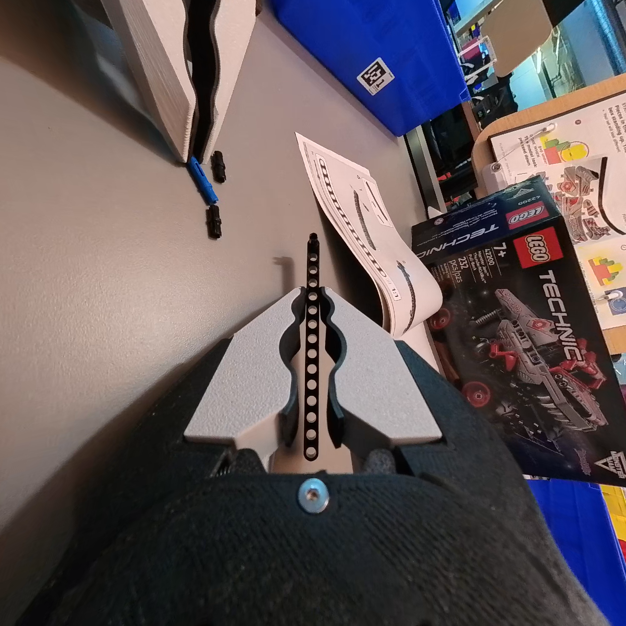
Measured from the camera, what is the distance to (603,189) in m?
0.33

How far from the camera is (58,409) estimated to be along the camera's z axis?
0.08 m

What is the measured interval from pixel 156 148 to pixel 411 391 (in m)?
0.15

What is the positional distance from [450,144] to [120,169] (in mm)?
1976

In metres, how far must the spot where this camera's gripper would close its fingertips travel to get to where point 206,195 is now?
0.07

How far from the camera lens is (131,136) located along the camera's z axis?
0.373 feet

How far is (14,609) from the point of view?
64 millimetres

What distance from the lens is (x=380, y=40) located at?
0.865ft

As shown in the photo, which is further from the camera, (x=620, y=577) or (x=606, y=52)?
(x=606, y=52)

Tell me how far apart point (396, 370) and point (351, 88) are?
0.37 m

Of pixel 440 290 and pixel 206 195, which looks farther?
pixel 440 290

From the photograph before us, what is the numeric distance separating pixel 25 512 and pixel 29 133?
0.12m

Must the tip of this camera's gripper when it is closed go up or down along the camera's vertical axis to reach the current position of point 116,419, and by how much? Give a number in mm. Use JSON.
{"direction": "down", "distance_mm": 50}

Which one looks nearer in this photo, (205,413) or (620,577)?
(205,413)

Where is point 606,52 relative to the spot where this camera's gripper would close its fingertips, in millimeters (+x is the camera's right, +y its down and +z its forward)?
(4782, -4232, 4125)

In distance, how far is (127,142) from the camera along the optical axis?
11.2 centimetres

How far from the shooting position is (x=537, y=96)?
15.673 ft

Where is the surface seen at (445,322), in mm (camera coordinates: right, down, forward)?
(155, 11, 308)

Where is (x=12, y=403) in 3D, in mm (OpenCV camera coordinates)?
(-82, 25, 72)

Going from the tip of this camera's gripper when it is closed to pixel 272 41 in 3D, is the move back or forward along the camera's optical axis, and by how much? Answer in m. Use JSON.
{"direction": "forward", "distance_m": 0.065}

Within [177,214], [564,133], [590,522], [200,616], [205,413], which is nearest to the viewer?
[200,616]

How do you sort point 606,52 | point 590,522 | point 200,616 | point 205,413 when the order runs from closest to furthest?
point 200,616, point 205,413, point 590,522, point 606,52

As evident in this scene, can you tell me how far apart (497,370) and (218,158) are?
12.83 inches

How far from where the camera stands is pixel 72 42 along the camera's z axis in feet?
0.34

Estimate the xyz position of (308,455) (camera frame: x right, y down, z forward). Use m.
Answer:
(-0.002, 0.070, 0.129)

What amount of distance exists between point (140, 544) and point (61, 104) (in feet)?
0.47

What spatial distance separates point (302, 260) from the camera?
6.99 inches
